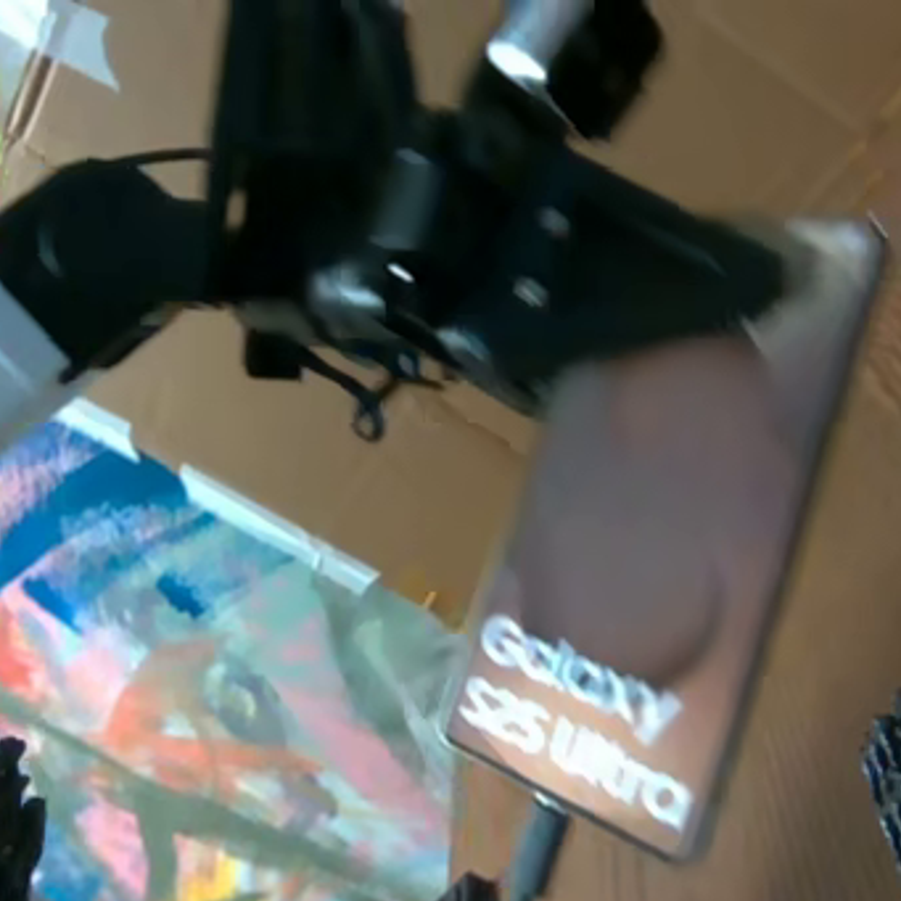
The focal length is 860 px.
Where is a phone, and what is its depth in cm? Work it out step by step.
Position in the image: (685, 426)
Edge pixels: (534, 469), (795, 547)
Size in the image = √((795 − 534)² + (547 − 469)²) = 272 px
True size ≈ 6.9 cm
Distance from the camera = focal length × true size / size in the image = 860 × 6.9 / 272 = 21.8 cm
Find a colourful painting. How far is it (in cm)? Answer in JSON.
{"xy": [83, 622], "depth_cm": 98.9}
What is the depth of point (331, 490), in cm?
86.5
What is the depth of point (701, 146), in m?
0.67
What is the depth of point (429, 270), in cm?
23.7
